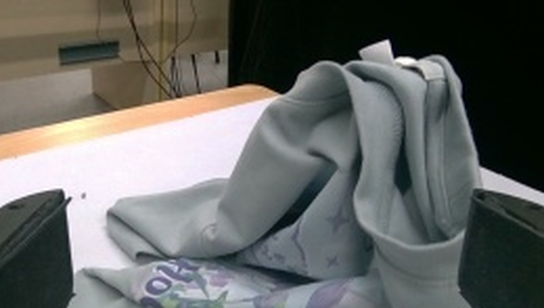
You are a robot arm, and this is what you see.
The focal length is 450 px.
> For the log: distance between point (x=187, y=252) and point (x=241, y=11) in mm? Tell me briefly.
approx 1210 mm
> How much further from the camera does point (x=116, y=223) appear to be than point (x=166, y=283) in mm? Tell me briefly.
About 76 mm.
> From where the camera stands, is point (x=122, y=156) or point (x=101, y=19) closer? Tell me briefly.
point (x=122, y=156)
